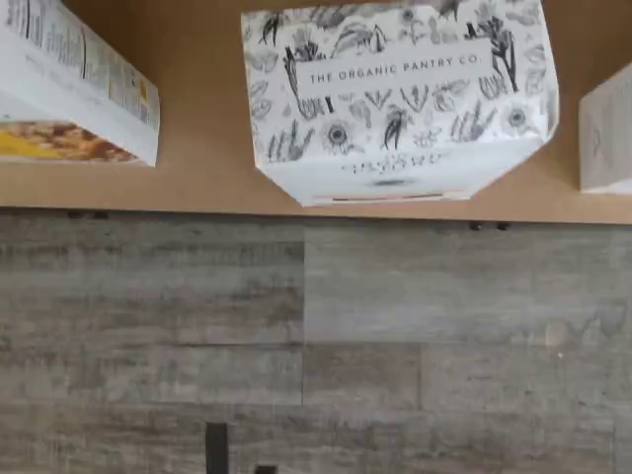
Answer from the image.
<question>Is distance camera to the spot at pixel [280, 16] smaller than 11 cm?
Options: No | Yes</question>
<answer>No</answer>
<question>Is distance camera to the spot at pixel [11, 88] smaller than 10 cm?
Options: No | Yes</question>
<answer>No</answer>
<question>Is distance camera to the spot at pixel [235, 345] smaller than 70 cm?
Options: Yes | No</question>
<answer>Yes</answer>
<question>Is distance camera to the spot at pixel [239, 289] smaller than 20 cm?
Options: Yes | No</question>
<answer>No</answer>
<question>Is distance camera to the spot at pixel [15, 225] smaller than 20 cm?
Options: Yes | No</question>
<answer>No</answer>
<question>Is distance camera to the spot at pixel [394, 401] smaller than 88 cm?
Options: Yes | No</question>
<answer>Yes</answer>
